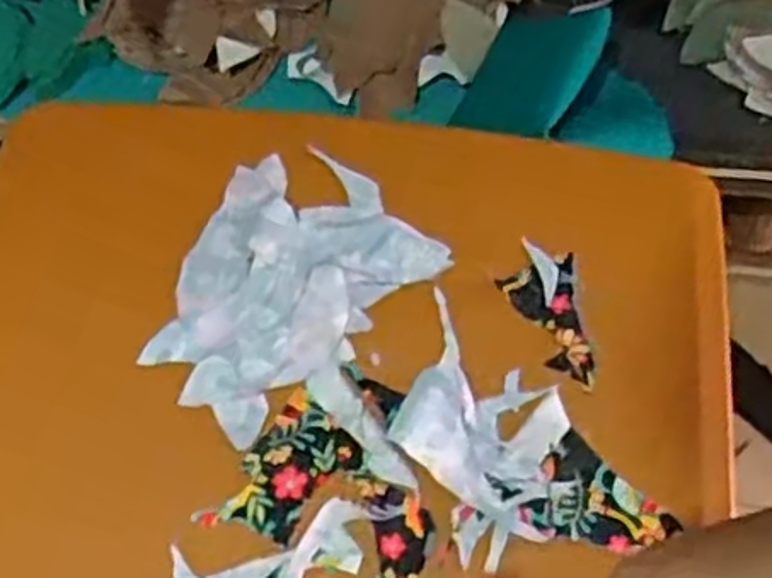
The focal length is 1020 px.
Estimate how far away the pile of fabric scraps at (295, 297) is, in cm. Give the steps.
Edge pixels: (312, 146), (244, 450)
Real size ~ 19.0 cm
Apparent size = sqrt((312 - 244)**2 + (450 - 146)**2) = 312 px
Depth = focal length * real size / apparent size = 1020 * 19.0 / 312 = 62.1 cm
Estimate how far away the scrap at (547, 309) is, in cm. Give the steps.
Edge pixels: (523, 237), (589, 389)
Real size ~ 9.8 cm
Apparent size = sqrt((589 - 523)**2 + (389 - 237)**2) = 166 px
Depth = focal length * real size / apparent size = 1020 * 9.8 / 166 = 60.2 cm
